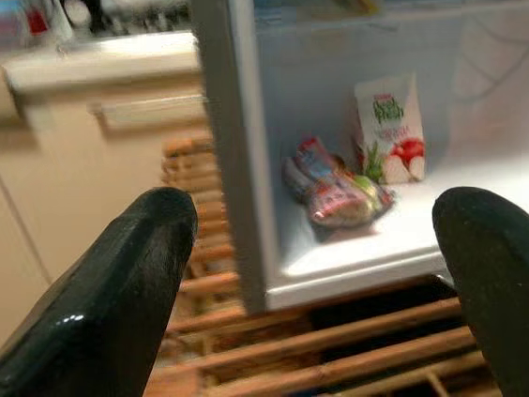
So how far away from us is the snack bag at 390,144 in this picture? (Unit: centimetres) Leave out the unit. 41.5
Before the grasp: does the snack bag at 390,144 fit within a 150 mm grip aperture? Yes.
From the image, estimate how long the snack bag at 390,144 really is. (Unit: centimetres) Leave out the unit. 11.5
